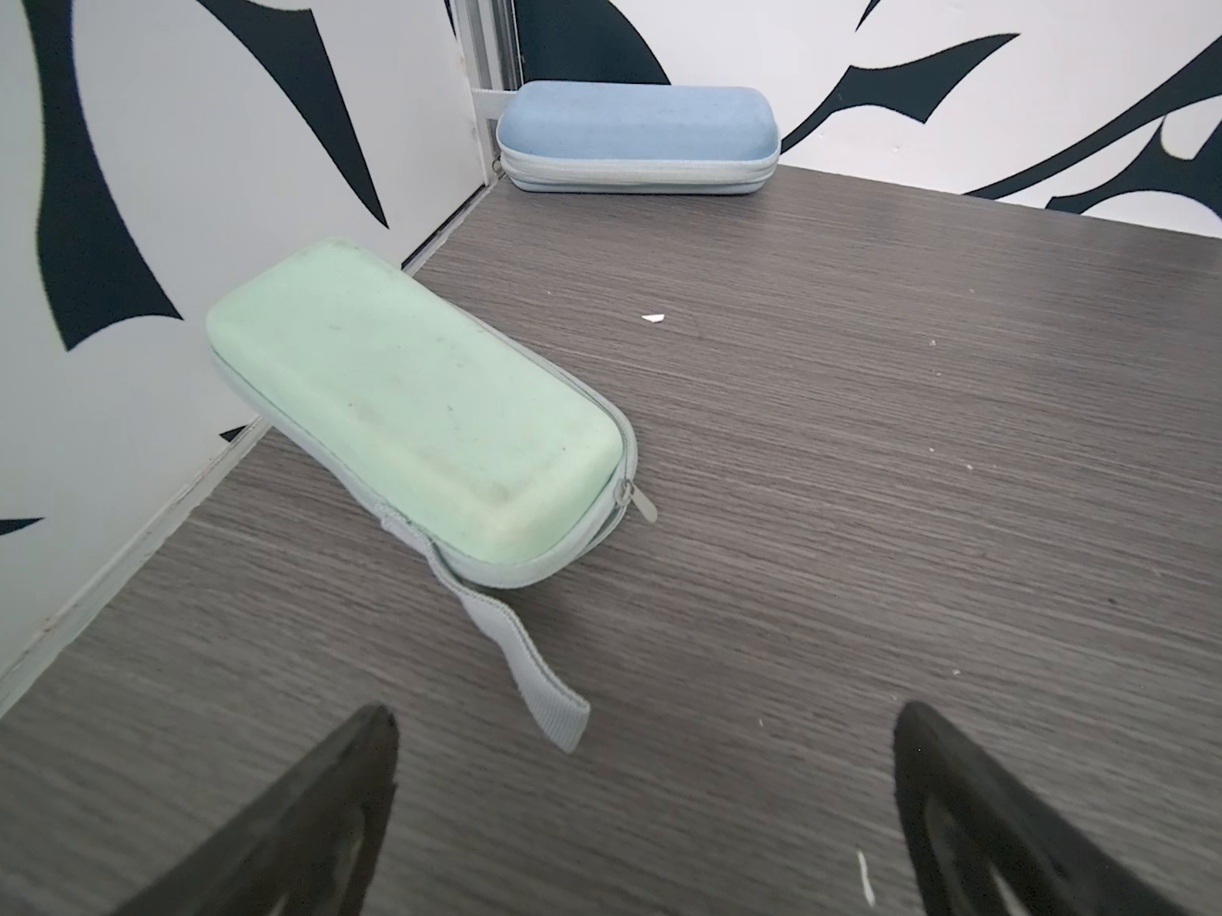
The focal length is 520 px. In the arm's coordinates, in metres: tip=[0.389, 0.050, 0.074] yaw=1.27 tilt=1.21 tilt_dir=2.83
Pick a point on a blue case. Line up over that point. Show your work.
Blue case: at (581, 136)
Spot straight below the gripper: (620, 813)
Error right in the picture ≈ -0.025 m
Error up in the picture ≈ 0.320 m
Picture right, in the arm's axes = (cos(yaw), sin(yaw)) = (cos(1.27), sin(1.27)) = (0.296, 0.955)
Picture up, in the arm's axes = (-sin(yaw), cos(yaw)) = (-0.955, 0.296)
Move = error right · picture right + error up · picture up = -0.025 · (0.296, 0.955) + 0.320 · (-0.955, 0.296) = (-0.313, 0.071) m
New position = tip + move = (0.389, 0.050) + (-0.313, 0.071) = (0.076, 0.121) m
Length of the move = √((-0.313)² + 0.071²) = 0.321 m
Lined up already (within 0.02 m)? 0.321 ≥ 0.02, so no
